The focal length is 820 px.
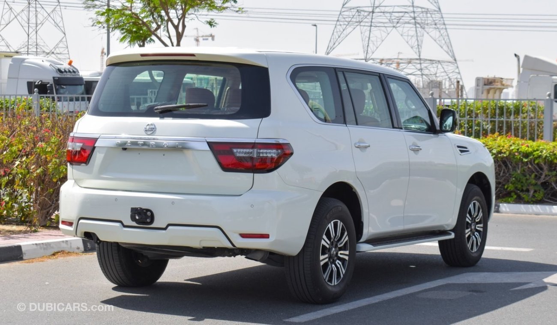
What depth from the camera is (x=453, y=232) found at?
25.7 feet

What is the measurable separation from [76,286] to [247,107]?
92.3 inches

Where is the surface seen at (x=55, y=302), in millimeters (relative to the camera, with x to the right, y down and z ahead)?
(-1680, 1055, 6176)

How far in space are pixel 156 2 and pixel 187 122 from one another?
19.3 meters

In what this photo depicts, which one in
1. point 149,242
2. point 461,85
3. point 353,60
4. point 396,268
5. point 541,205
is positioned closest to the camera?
point 149,242

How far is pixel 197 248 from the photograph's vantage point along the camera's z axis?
18.9 ft

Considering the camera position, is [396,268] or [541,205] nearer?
[396,268]

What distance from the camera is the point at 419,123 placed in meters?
7.42

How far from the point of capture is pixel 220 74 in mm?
5801

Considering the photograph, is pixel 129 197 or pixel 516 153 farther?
pixel 516 153

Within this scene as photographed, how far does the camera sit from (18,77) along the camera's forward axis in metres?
29.4

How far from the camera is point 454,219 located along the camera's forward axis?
774 cm

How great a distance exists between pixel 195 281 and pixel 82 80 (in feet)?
75.1

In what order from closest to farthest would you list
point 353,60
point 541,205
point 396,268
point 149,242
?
1. point 149,242
2. point 353,60
3. point 396,268
4. point 541,205

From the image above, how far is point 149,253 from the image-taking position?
6.25m

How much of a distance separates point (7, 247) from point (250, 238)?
3.55m

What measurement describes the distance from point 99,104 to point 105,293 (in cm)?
153

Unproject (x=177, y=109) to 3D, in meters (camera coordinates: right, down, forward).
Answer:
(-0.71, -0.37, 5.76)

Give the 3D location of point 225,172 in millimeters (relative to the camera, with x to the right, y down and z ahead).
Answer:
(-354, 64, 5488)

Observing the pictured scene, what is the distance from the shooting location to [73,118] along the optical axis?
10.8 meters

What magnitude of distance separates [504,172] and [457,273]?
6412 mm

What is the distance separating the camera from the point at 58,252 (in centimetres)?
853

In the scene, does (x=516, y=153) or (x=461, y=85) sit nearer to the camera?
(x=516, y=153)
